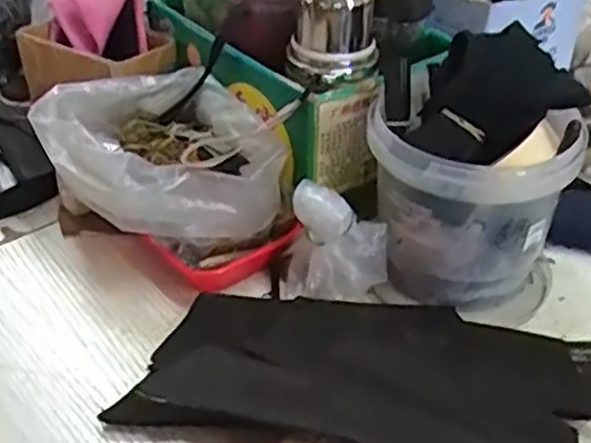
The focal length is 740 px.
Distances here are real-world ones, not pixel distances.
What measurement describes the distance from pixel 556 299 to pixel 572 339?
0.058 meters

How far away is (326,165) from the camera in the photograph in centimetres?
61.4

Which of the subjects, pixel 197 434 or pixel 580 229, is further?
pixel 580 229

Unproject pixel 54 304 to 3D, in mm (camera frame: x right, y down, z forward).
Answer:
(-196, 67, 605)

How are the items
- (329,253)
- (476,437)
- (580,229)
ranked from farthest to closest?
(580,229) > (329,253) > (476,437)

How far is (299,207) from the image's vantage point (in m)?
0.562

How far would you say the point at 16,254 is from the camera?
0.647m

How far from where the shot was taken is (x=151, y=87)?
0.654m

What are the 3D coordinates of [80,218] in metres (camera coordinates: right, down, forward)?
(-0.198, -0.003, 0.683)

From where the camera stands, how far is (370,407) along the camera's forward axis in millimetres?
466

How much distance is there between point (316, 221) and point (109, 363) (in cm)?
18.7

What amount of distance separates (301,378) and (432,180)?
15.9cm

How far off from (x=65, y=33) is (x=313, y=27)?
269 mm

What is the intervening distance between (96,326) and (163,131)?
182 millimetres

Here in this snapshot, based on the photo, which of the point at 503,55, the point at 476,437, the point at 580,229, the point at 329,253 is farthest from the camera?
the point at 580,229

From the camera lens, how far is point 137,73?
668 mm

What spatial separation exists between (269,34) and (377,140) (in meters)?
0.160

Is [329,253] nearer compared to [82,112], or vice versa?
[329,253]

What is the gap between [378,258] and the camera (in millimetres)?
576

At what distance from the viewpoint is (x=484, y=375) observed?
0.501m

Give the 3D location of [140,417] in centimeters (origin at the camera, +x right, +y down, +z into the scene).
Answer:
(-10.5, 13.2, 49.8)

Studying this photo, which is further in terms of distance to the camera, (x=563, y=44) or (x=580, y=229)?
(x=563, y=44)

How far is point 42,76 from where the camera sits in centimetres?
70.8
